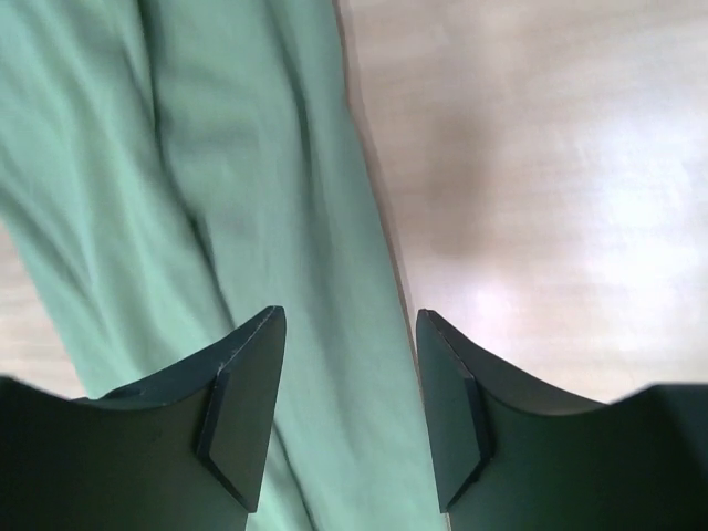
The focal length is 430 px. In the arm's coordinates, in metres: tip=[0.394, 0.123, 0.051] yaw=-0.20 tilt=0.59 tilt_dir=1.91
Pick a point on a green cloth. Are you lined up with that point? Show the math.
Green cloth: pixel (221, 166)
Where the gripper would land: (378, 276)
Error right in the picture ≈ -0.070 m
Error up in the picture ≈ 0.042 m
Picture right, in the arm's axes = (cos(yaw), sin(yaw)) = (cos(-0.20), sin(-0.20)) = (0.980, -0.199)
Picture up, in the arm's axes = (-sin(yaw), cos(yaw)) = (0.199, 0.980)
Move = error right · picture right + error up · picture up = -0.070 · (0.980, -0.199) + 0.042 · (0.199, 0.980) = (-0.060, 0.055) m
New position = tip + move = (0.394, 0.123) + (-0.060, 0.055) = (0.334, 0.178) m
Length of the move = √((-0.060)² + 0.055²) = 0.081 m
Lined up (within 0.02 m)? 0.081 ≥ 0.02, so no
